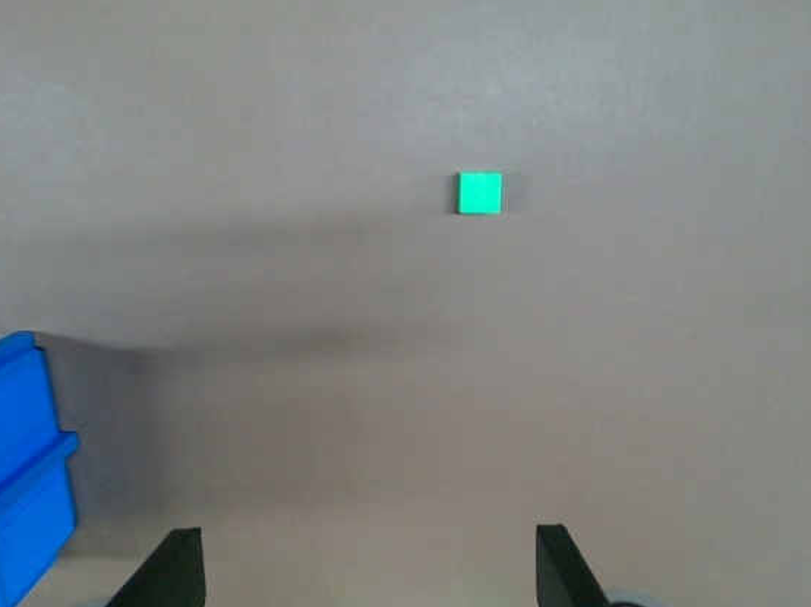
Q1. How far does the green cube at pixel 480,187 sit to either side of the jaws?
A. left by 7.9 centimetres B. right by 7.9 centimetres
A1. B

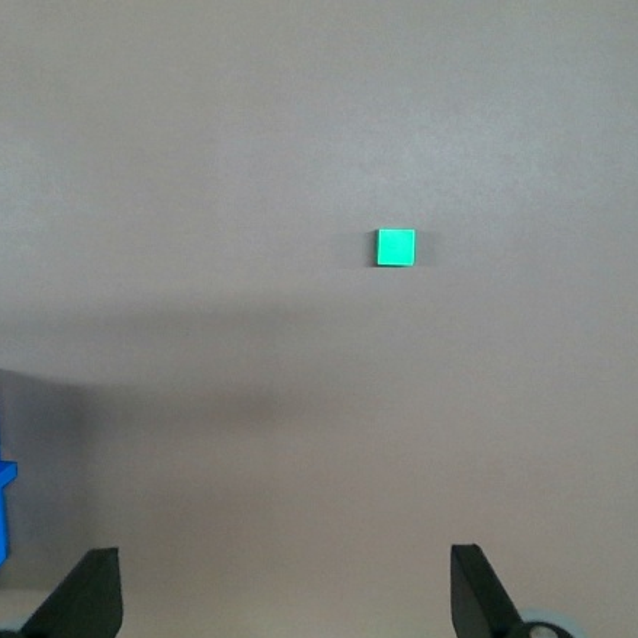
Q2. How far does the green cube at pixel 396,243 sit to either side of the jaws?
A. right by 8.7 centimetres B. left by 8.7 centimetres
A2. A

